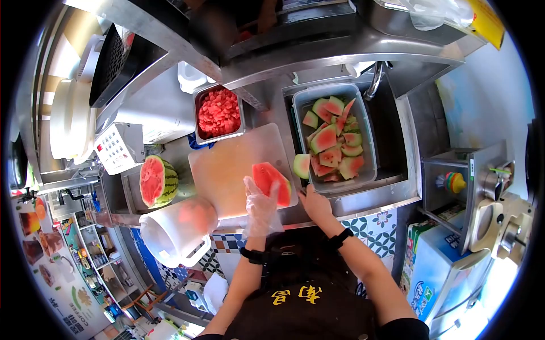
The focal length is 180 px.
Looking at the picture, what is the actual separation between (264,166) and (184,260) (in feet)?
1.299

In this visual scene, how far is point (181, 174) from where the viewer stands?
693mm

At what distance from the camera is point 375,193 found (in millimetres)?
521

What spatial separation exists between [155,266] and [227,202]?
2.965 m

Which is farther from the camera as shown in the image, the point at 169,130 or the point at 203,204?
the point at 203,204

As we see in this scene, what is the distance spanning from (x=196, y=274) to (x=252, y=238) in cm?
215.0

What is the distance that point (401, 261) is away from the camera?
44.61 inches

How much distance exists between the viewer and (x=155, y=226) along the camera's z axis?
477mm

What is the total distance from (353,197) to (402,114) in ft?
1.165

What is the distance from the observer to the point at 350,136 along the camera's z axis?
63.8 cm

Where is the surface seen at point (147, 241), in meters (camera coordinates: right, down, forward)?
(-0.439, 0.269, 0.438)

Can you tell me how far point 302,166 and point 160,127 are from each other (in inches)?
18.78

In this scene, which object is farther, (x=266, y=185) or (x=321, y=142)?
(x=321, y=142)

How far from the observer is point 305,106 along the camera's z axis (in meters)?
0.706

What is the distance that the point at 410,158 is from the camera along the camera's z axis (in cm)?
48.8

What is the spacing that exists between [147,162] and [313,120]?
2.310ft

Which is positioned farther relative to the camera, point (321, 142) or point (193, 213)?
point (321, 142)

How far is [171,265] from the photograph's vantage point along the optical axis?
16.06 inches

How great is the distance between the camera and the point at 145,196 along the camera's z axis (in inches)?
22.54

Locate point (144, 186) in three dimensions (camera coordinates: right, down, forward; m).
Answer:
(-0.548, 0.095, 0.576)

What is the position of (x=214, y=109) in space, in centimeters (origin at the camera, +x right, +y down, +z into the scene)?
(-16.4, -14.7, 44.1)
